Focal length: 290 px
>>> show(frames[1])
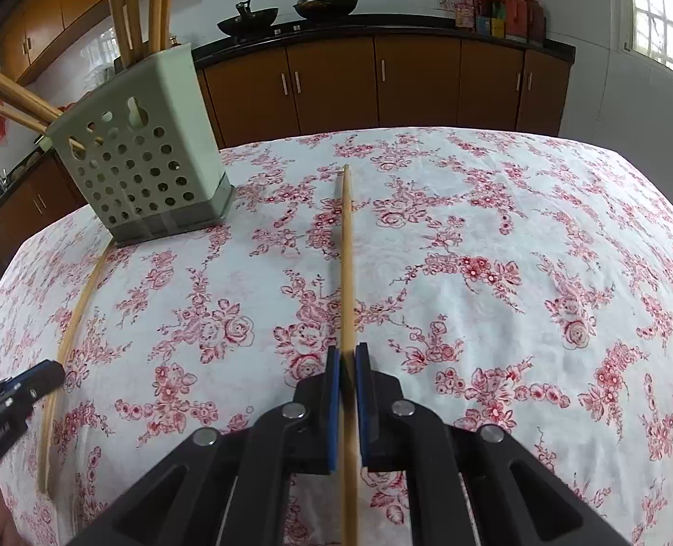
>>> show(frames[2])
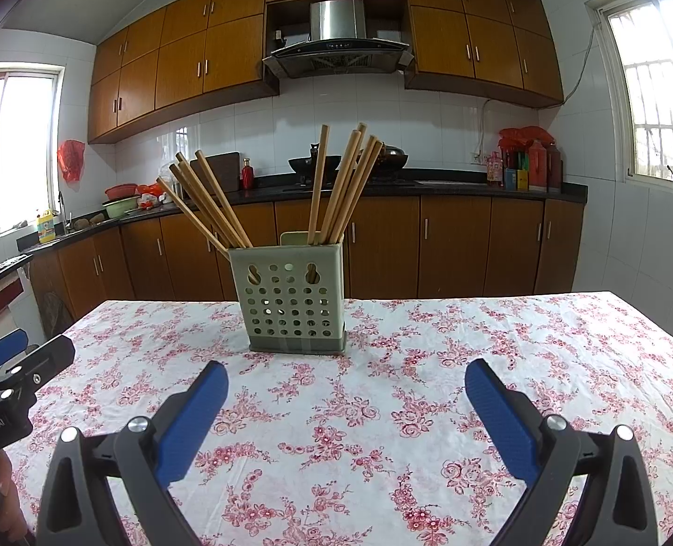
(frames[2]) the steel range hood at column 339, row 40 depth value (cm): 120
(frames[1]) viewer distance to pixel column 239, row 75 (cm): 98
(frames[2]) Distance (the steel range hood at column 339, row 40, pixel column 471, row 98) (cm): 106
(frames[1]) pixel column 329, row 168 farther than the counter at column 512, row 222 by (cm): 7
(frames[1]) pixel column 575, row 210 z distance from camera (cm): 19
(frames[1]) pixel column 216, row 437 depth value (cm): 6
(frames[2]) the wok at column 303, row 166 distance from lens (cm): 154
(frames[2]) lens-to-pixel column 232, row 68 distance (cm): 134
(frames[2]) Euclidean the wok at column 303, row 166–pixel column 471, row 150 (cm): 120
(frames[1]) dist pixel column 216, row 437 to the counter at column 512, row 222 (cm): 21
